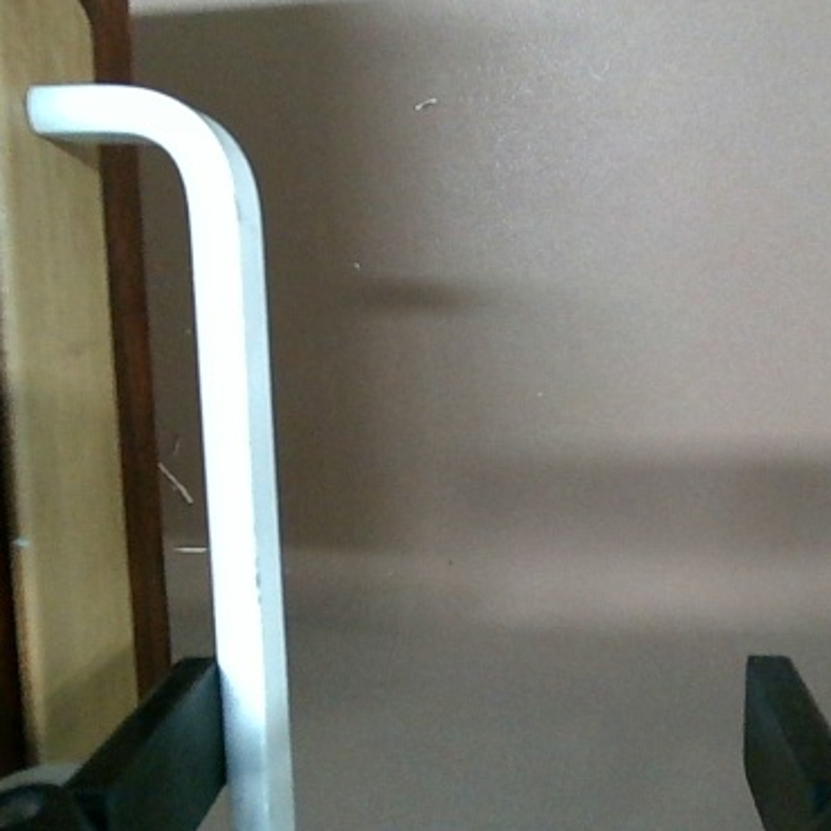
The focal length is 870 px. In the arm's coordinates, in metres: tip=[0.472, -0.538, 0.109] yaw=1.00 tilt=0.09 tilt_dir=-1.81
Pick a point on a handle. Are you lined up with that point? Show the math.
Handle: at (72, 113)
Going straight down, the gripper lands at: (546, 498)
Gap right in the image ≈ -0.059 m
Gap up in the image ≈ 0.103 m
Image right, in the arm's axes = (cos(yaw), sin(yaw)) = (cos(1.00), sin(1.00)) = (0.540, 0.841)
Image up, in the arm's axes = (-sin(yaw), cos(yaw)) = (-0.841, 0.540)
Move = gap right × image right + gap up × image up = -0.059 × (0.540, 0.841) + 0.103 × (-0.841, 0.540) = (-0.118, 0.006) m
Target = tip + move = (0.472, -0.538) + (-0.118, 0.006) = (0.354, -0.532) m
Length of the move = √((-0.118)² + 0.006²) = 0.118 m
Lined up (within 0.02 m)? 0.118 ≥ 0.02, so no
